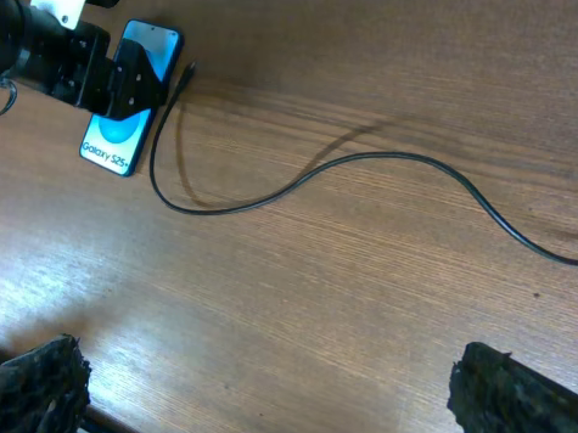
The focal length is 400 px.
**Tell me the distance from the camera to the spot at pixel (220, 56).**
38.5 cm

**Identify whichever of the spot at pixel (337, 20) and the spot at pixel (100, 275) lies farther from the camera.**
The spot at pixel (100, 275)

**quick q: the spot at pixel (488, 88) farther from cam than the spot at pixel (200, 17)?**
No

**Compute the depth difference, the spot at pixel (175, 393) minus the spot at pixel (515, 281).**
7.6 cm

